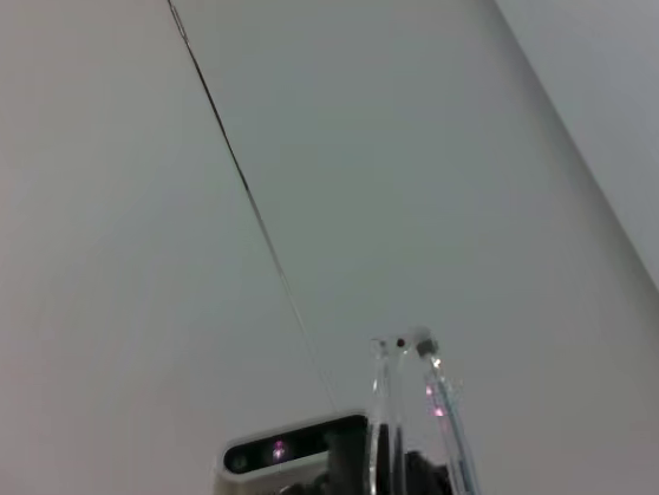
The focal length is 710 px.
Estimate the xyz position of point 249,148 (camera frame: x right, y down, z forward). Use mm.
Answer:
(-91, -113, 811)

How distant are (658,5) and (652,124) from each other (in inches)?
4.54

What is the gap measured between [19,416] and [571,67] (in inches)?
27.16

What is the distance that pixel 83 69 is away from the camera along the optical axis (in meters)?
0.83

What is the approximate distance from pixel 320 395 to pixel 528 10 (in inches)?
18.73

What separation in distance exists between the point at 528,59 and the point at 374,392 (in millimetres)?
416

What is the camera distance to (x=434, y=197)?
797 mm

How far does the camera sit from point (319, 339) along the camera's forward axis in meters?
0.77

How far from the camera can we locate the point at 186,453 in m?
0.75

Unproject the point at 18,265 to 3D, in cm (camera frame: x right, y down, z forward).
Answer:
(-34.3, 2.0, 79.0)

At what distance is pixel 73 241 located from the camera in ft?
2.60

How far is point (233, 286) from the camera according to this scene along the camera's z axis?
78.0 cm

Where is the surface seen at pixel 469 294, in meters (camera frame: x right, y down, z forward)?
(0.151, 0.051, 0.774)

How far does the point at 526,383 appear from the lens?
0.76 m

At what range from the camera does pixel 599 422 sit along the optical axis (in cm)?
74.6

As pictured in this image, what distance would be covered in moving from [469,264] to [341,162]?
181mm

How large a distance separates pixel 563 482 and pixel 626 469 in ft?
0.21

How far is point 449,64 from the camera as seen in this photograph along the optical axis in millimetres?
830
